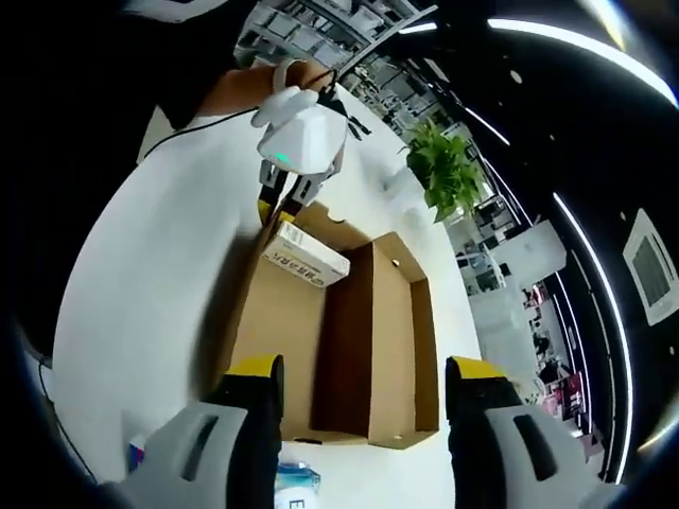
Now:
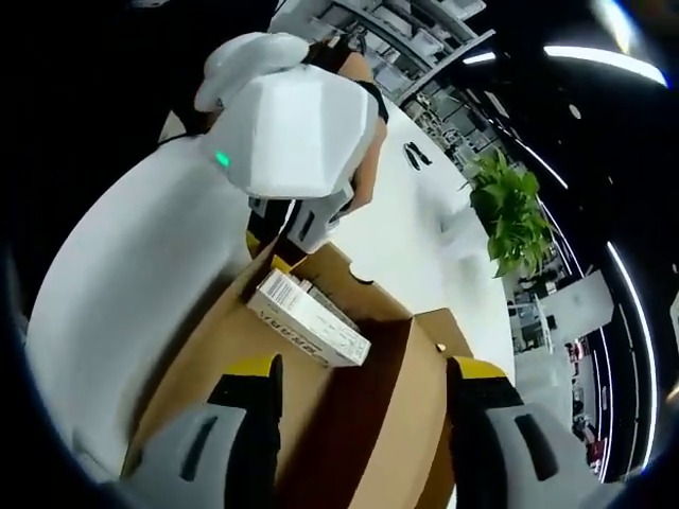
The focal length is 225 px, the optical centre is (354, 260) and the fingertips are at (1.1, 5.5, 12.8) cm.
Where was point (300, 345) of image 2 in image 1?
[303, 274]
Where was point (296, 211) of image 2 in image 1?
[298, 181]
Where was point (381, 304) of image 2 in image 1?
[351, 236]
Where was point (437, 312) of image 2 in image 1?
[388, 235]
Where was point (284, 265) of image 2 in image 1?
[290, 217]
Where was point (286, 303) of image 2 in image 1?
[297, 241]
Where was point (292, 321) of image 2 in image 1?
[301, 253]
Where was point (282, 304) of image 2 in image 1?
[295, 242]
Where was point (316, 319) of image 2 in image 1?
[314, 246]
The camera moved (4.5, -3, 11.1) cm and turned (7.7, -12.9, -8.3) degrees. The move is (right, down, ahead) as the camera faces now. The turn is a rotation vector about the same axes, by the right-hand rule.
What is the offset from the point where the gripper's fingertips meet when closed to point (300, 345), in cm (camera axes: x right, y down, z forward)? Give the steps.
Same point in image 1: (303, 274)
Lens distortion: small
Without the rotation = (303, 274) rotated by (-7.7, 12.9, 8.3) degrees = (350, 300)
Shift in x = 350 - 300 = 50 px
Pixels from centre = 350 - 354 = -4 px
Depth = (focal length * move right - pixels from centre * move ahead) / shift = (225 * 4.5 - (-4) * 11.1) / 50 = (1012.5 - (-44.4)) / 50 = 1056.9 / 50 = 21.1 cm
Right of the camera ≈ -5.5 cm
Down from the camera ≈ 8.6 cm
Offset = (right, down, depth) - fingertips = (-5.5, 8.6, 21.1) - (1.1, 5.5, 12.8) = (-6.6, 3.1, 8.3) cm
Between the fingers? no
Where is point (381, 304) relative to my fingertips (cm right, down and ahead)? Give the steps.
Same point in image 1: (351, 236)
Lens distortion: small
Without the rotation = (351, 236) rotated by (-7.7, 12.9, 8.3) degrees = (404, 270)
Shift in y = 270 - 304 = -34 px
Pixels from centre = 270 - 260 = 10 px
Depth = (focal length * move down - pixels from centre * move ahead) / shift = (225 * (-3) - 10 * 11.1) / (-34) = (-675 - 111) / (-34) = -786 / (-34) = 23.1 cm
Right of the camera ≈ 2.8 cm
Down from the camera ≈ 4.7 cm
Offset = (right, down, depth) - fingertips = (2.8, 4.7, 23.1) - (1.1, 5.5, 12.8) = (1.7, -0.8, 10.3) cm
Between the fingers? no
